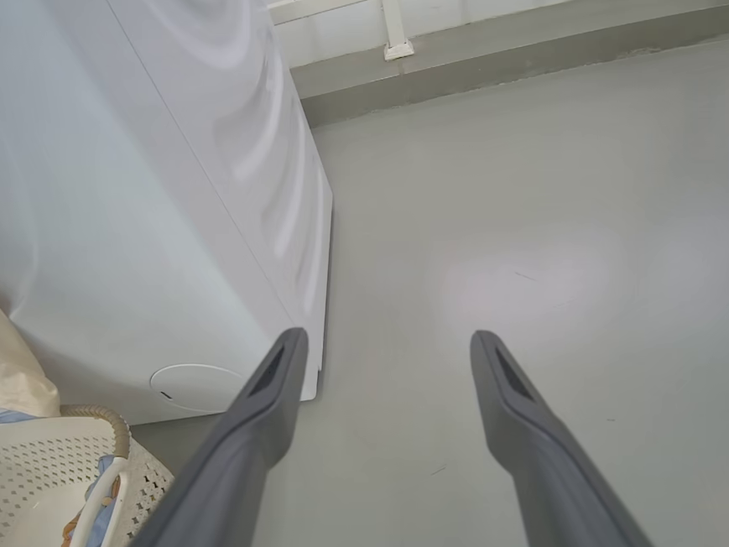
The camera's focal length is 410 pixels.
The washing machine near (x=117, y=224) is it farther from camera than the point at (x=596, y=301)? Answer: nope
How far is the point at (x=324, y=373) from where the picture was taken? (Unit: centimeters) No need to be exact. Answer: around 52 cm
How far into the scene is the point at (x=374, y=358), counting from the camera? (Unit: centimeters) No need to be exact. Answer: around 51 cm
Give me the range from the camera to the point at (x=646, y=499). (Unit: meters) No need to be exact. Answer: around 0.34 m
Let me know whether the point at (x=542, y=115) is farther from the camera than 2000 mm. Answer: nope
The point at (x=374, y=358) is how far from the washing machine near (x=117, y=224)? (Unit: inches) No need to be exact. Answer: around 13 in
